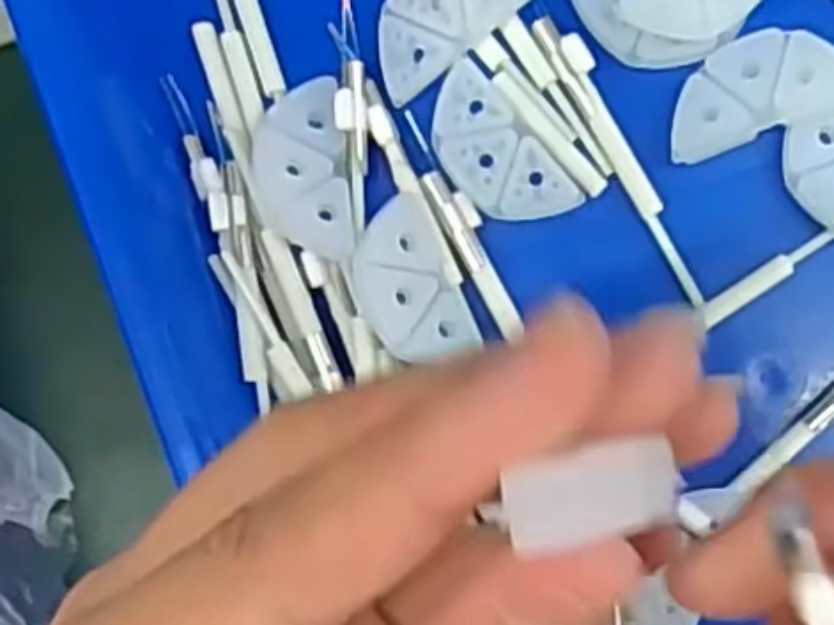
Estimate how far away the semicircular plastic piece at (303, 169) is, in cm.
23.8
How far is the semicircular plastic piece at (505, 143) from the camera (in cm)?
23.9
